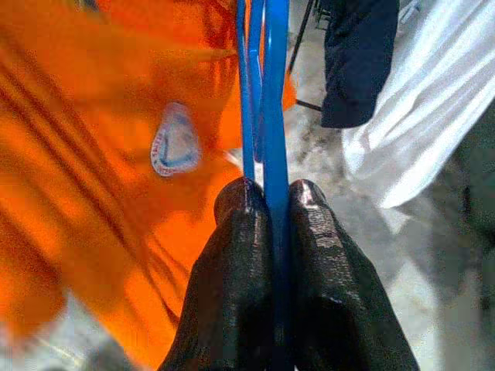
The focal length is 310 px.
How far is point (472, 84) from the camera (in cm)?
55.9
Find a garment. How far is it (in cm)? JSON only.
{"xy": [360, 36], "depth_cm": 54.6}
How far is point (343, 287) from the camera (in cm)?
5.9
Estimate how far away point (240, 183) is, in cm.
8.6
